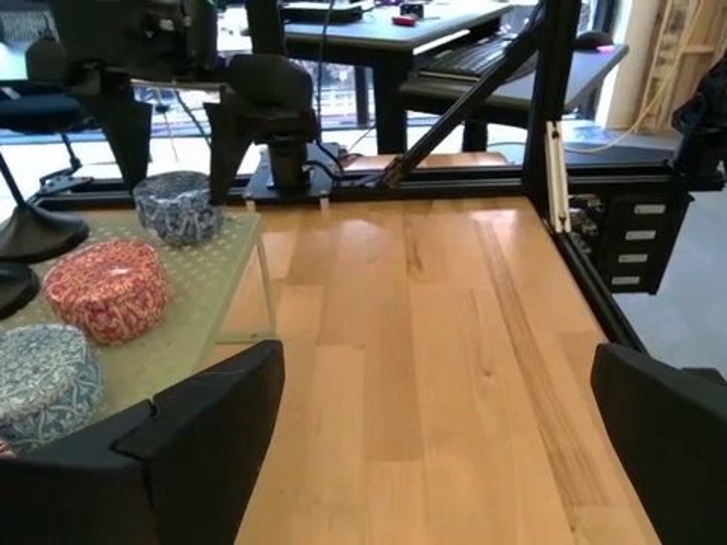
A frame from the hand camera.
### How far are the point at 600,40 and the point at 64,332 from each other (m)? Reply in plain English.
distance from the point at 600,40 to the point at 64,332 is roughly 1.37 metres

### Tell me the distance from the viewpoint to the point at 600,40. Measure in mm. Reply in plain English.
The distance from the camera to the point at 600,40 is 1210 millimetres.

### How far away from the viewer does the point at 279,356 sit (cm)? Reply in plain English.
Seen from the camera, the point at 279,356 lies at a depth of 11 centimetres.

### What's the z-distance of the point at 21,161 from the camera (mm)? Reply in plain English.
The camera sees the point at 21,161 at a depth of 3158 millimetres.

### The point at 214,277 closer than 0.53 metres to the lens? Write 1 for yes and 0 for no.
1

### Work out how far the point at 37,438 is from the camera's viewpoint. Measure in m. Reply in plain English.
The point at 37,438 lies at roughly 0.22 metres from the camera.

